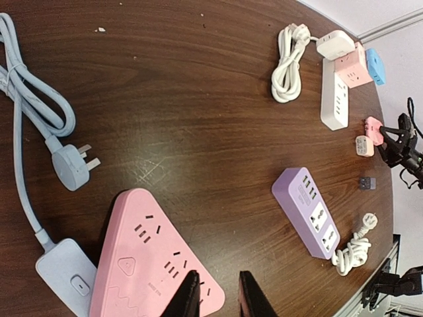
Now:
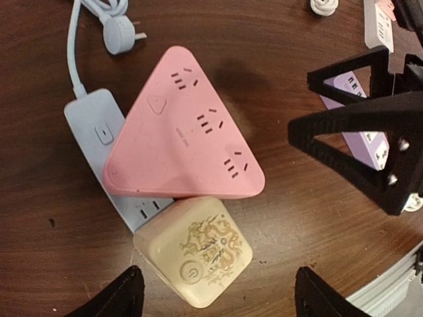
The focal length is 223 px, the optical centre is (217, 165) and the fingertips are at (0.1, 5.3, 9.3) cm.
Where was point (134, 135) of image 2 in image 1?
[115, 300]
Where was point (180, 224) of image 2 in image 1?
out of view
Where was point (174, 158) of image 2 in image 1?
[151, 309]
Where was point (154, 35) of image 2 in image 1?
[107, 157]
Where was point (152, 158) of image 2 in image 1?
[134, 315]
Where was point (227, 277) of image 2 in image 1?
out of view
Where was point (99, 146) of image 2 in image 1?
[79, 298]
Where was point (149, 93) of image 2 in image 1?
[119, 257]
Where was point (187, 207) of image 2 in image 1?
out of view
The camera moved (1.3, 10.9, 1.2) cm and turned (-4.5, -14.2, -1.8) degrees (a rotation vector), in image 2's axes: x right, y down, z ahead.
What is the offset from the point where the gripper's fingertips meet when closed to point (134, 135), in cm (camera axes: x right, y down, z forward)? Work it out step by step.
Match in image 1: (115, 300)
Lens distortion: too large to triangulate
Depth ~ 14.4 cm
Right of the camera ~ -5.6 cm
Down from the camera ~ -2.1 cm
From the fingertips = (right, down, depth) - fingertips = (-5.6, -2.1, 14.4) - (0.1, 5.3, 9.3) = (-5.7, -7.4, 5.1) cm
Between the fingers? no
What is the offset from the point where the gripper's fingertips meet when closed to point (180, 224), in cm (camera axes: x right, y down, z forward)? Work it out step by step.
Match in image 1: out of view, so can't triangulate
Depth ~ 12.2 cm
Right of the camera = (x - centre x) * depth / focal length = (180 - 217) * 12.2 / 223 = -2.0 cm
Down from the camera = (y - centre y) * depth / focal length = (224 - 165) * 12.2 / 223 = 3.2 cm
From the fingertips = (right, down, depth) - fingertips = (-2.0, 3.2, 12.2) - (0.1, 5.3, 9.3) = (-2.1, -2.1, 2.9) cm
Between the fingers? no
